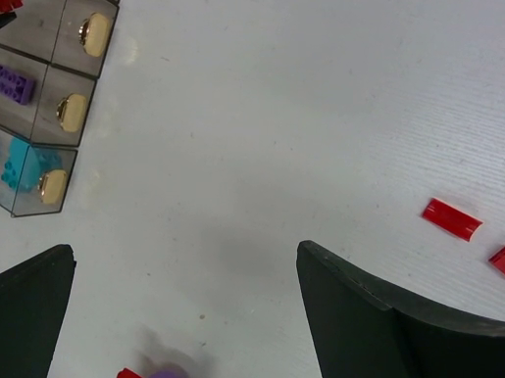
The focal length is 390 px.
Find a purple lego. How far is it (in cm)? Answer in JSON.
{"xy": [12, 84], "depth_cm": 45.3}
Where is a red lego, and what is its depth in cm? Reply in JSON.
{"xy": [438, 212], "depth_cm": 27.7}
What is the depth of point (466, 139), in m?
0.271
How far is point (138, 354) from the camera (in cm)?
41.3
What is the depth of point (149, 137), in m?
0.394
